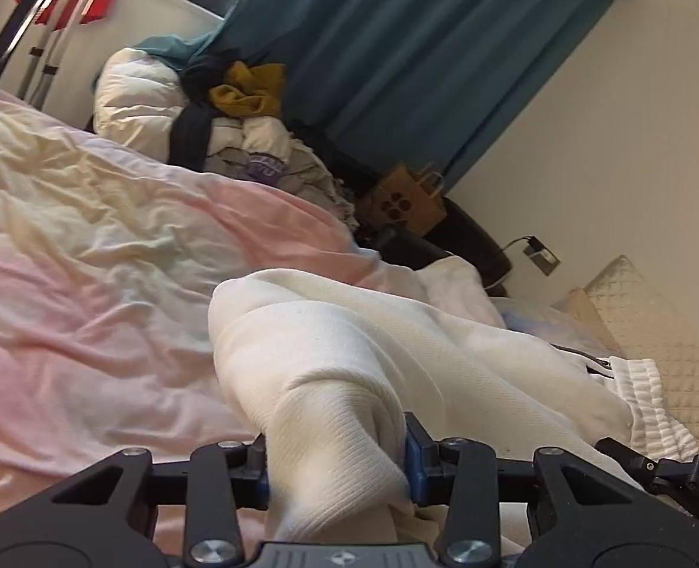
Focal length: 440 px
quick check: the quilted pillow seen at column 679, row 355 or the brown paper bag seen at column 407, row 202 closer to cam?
The quilted pillow is closer.
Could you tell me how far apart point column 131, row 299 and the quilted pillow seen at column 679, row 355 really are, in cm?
I'd say 156.3 cm.
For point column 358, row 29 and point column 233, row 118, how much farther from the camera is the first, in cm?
About 33.6 cm.
